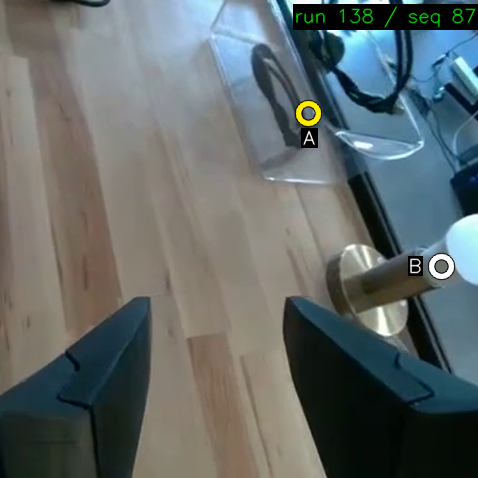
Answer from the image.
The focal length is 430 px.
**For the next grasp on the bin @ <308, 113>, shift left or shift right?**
Right

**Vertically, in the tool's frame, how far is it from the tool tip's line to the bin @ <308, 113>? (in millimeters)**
Up 25 millimetres

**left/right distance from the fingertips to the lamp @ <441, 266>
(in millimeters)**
Right 206 millimetres

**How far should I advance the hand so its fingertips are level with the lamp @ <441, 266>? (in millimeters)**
234 millimetres

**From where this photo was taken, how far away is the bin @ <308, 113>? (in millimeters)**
413 millimetres

